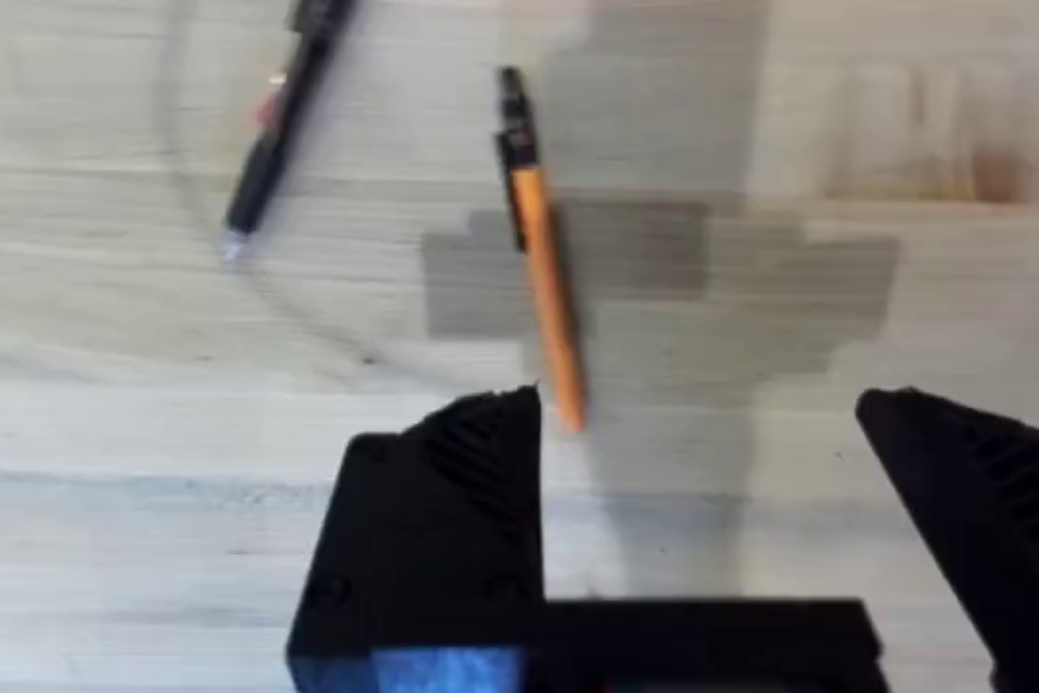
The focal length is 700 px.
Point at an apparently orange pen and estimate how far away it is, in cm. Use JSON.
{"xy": [516, 137], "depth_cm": 24.4}
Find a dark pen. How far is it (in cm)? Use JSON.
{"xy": [281, 126], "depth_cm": 24.3}
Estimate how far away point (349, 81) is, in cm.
24.4
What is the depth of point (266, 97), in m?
0.25
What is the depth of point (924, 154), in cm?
25.5
